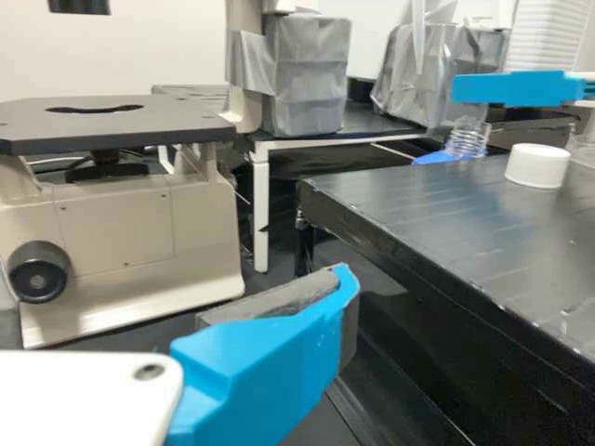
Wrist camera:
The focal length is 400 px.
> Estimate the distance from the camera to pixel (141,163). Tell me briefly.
Somewhere near 0.391 m.
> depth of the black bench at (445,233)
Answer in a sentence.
It's 0.224 m away.
